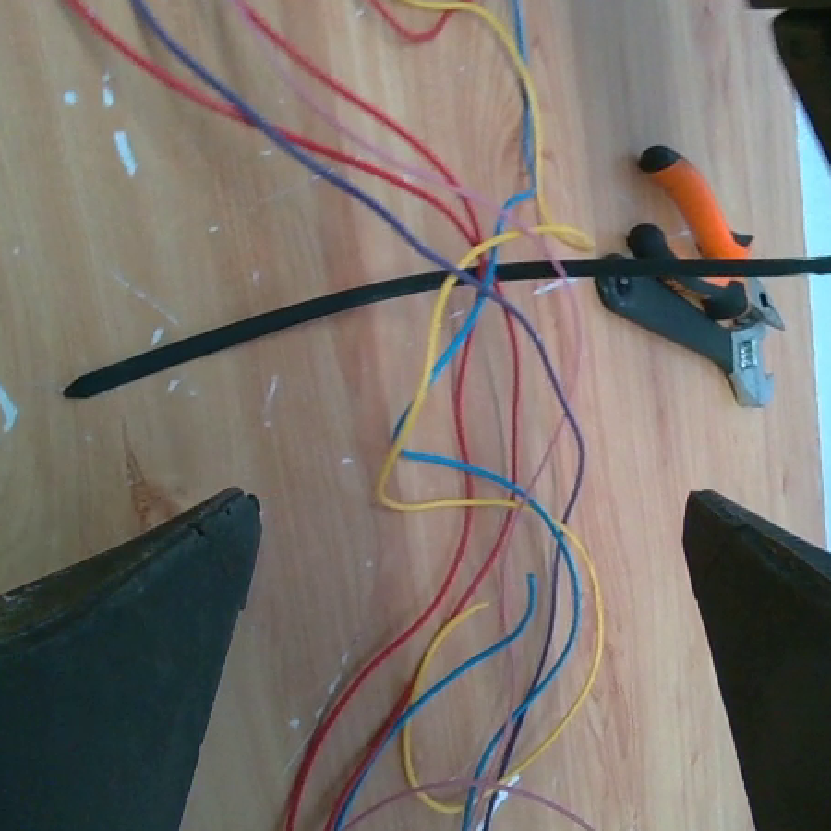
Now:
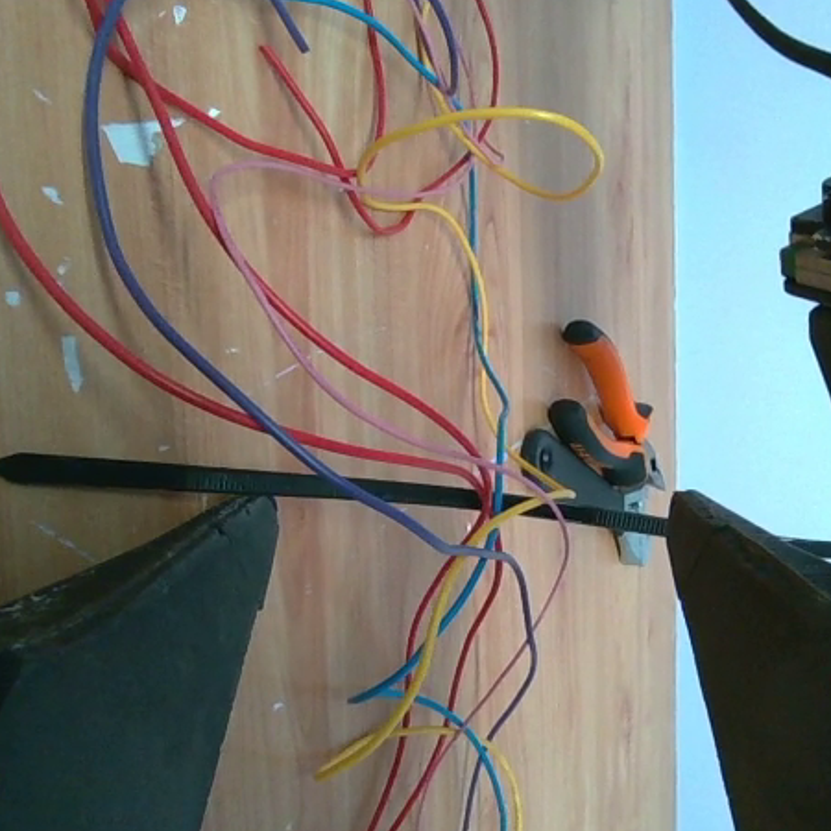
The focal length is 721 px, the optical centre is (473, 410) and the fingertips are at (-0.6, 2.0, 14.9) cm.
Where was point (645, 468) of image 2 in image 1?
[748, 298]
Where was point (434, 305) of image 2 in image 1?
[478, 126]
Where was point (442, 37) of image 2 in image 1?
out of view
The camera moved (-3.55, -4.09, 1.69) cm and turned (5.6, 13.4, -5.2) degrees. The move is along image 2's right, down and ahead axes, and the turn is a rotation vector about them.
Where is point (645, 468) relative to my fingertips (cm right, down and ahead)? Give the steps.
In image 1: (748, 298)
Lens distortion: small
Corrected for the turn = (748, 298) rotated by (-5.6, -13.4, 5.2) degrees = (571, 390)
Disparity in y = 390 − 468 = -78 px
Pixels from centre = 390 − 410 = -20 px
Depth = (focal length × move down − pixels from centre × move ahead) / disparity = (721 × (-4.09) − (-20) × 1.69) / (-78) = (-2948.89 − (-33.8)) / (-78) = -2915.09 / (-78) = 37.4 cm
Right of the camera = (x − centre x) × depth / focal length = (645 − 473) × 37.4 / 721 = 8.9 cm
Down from the camera = (y − centre y) × depth / focal length = (468 − 410) × 37.4 / 721 = 3.0 cm
From the fingertips = (right, down, depth) − fingertips = (8.9, 3.0, 37.4) − (-0.6, 2.0, 14.9) = (9.5, 1.0, 22.5) cm
If I closed now, would that point be between the fingertips? no
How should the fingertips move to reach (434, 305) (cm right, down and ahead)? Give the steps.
In image 1: (478, 126)
Lens distortion: small
Corrected for the turn = (478, 126) rotated by (-5.6, -13.4, 5.2) degrees = (332, 194)
Disparity in y = 194 − 305 = -111 px
Pixels from centre = 194 − 410 = -216 px
Depth = (focal length × move down − pixels from centre × move ahead) / disparity = (721 × (-4.09) − (-216) × 1.69) / (-111) = (-2948.89 − (-365.04)) / (-111) = -2583.85 / (-111) = 23.3 cm
Right of the camera = (x − centre x) × depth / focal length = (434 − 473) × 23.3 / 721 = -1.3 cm
Down from the camera = (y − centre y) × depth / focal length = (305 − 410) × 23.3 / 721 = -3.4 cm
From the fingertips = (right, down, depth) − fingertips = (-1.3, -3.4, 23.3) − (-0.6, 2.0, 14.9) = (-0.7, -5.4, 8.4) cm
If I closed now, would that point be between the fingertips? no
